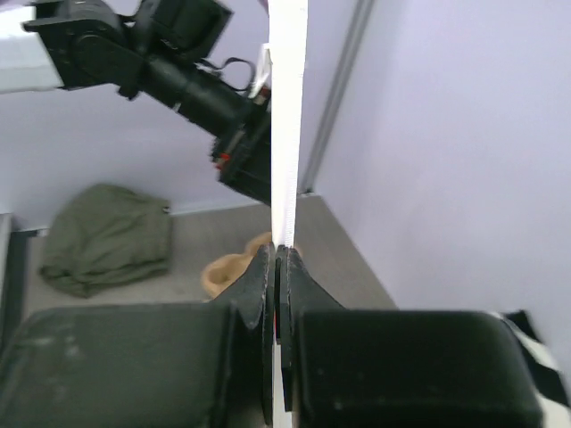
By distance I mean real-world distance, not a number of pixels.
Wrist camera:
* **point [419, 212]–point [507, 78] distance:** 0.275 meters.
* **depth to point [479, 185]:** 0.566 meters.
* **point [507, 78] vs point [419, 212] nearer:** Point [507, 78].
* **more remote of point [383, 111] and point [424, 61]:** Point [383, 111].
* **point [96, 157] depth from viewpoint:** 0.731 meters.
* **dist point [383, 111] to point [96, 157]:** 0.613 meters.
* **range to point [144, 25]:** 0.319 meters.
